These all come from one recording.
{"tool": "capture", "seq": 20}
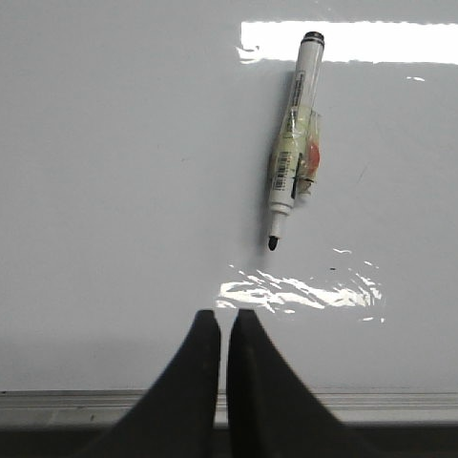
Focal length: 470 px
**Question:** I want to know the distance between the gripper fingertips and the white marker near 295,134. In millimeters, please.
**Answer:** 183 mm

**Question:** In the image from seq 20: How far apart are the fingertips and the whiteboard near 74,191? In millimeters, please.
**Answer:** 191 mm

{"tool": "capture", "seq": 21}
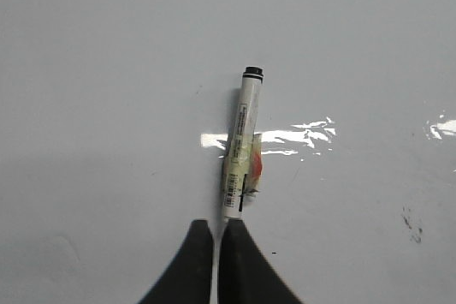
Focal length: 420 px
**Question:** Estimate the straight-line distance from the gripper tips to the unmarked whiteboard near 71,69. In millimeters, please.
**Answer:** 248 mm

